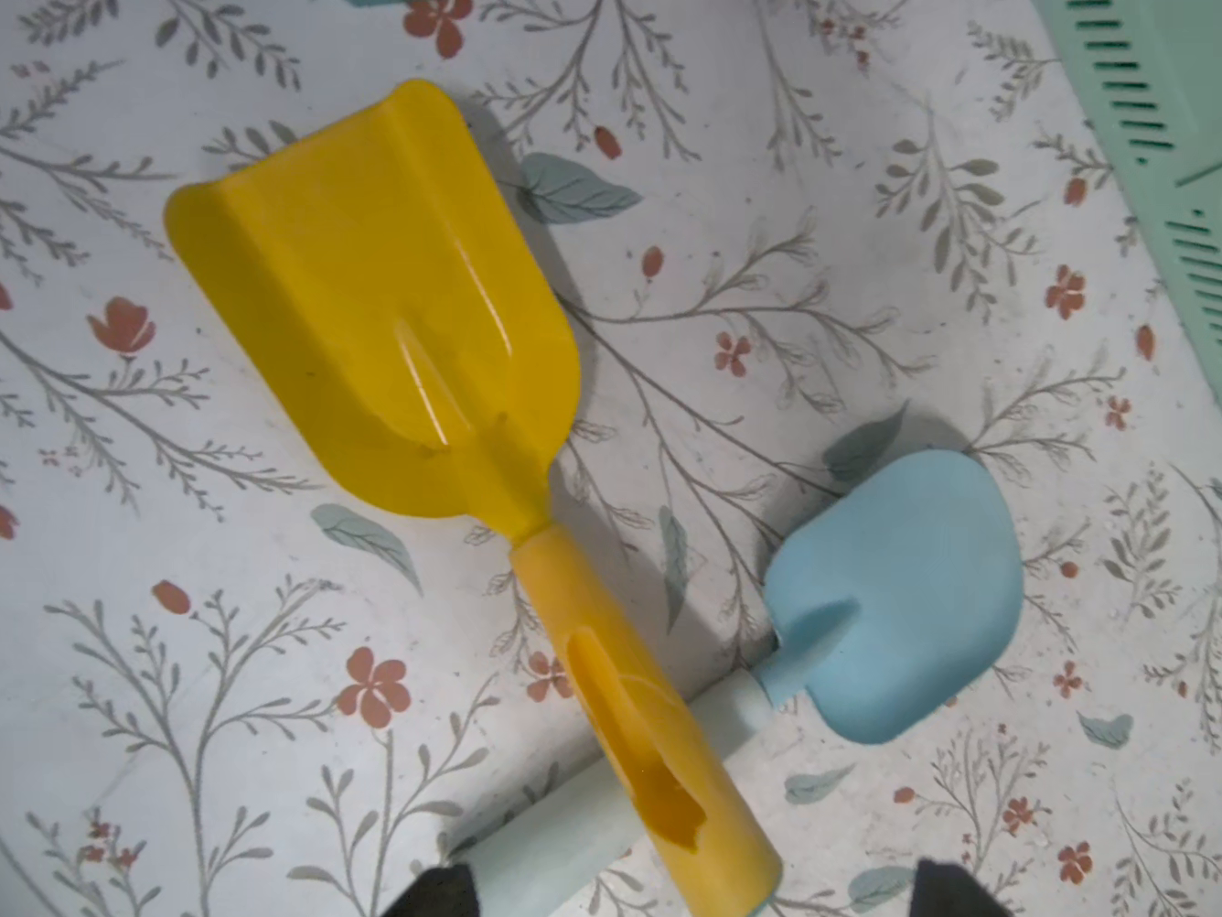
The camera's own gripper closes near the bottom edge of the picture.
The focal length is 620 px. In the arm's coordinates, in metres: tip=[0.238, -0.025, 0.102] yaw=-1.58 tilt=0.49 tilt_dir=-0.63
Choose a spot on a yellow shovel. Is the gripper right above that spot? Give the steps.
Yellow shovel: pixel (359, 261)
Spot straight below the gripper: (617, 760)
Error right in the picture ~ -0.056 m
Error up in the picture ~ 0.111 m
Picture right, in the arm's axes = (cos(yaw), sin(yaw)) = (cos(-1.58), sin(-1.58)) = (-0.009, -1.000)
Picture up, in the arm's axes = (-sin(yaw), cos(yaw)) = (1.000, -0.009)
Move = error right * picture right + error up * picture up = -0.056 * (-0.009, -1.000) + 0.111 * (1.000, -0.009) = (0.112, 0.055) m
Goal = tip + move = (0.238, -0.025) + (0.112, 0.055) = (0.350, 0.030) m
Distance to move = sqrt(0.112**2 + 0.055**2) = 0.125 m
Lined up (within 0.02 m)? 0.125 >= 0.02, so no
